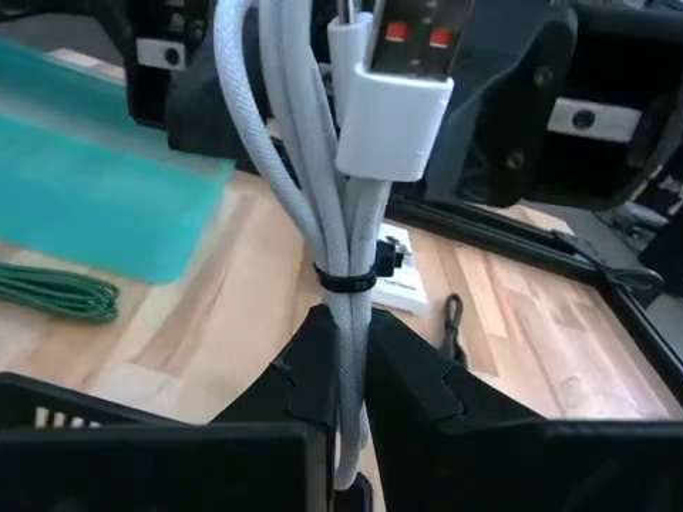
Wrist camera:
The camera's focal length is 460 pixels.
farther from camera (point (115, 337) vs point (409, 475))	Point (115, 337).
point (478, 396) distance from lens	6.8 centimeters.
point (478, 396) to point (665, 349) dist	48.8 centimeters.
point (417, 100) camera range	7.7 centimeters.
